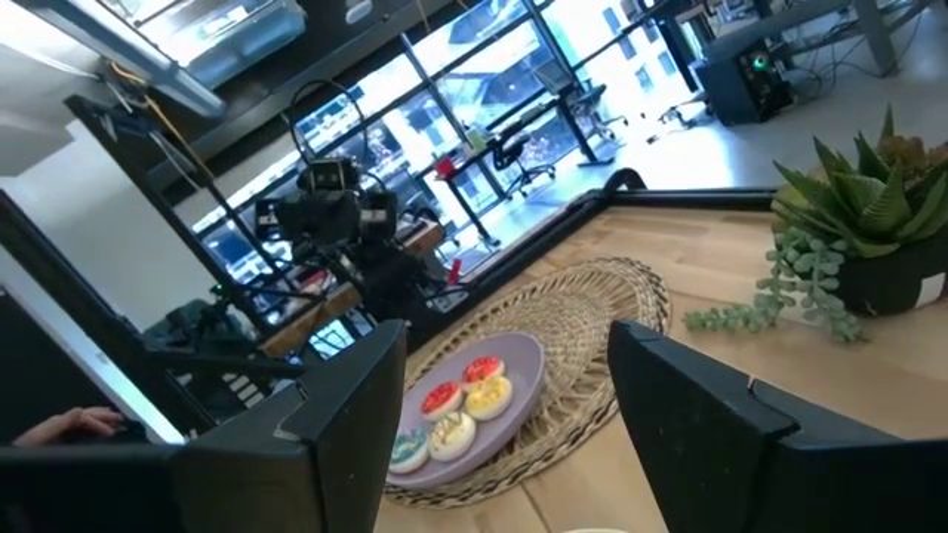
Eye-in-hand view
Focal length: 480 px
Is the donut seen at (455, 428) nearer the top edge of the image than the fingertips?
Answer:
No.
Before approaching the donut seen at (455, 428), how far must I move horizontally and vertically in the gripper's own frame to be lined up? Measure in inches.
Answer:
Left: 1.0 in; down: 9.2 in.
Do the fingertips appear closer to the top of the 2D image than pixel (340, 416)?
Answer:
Yes.
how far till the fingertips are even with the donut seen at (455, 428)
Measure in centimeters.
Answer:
25.6 cm.
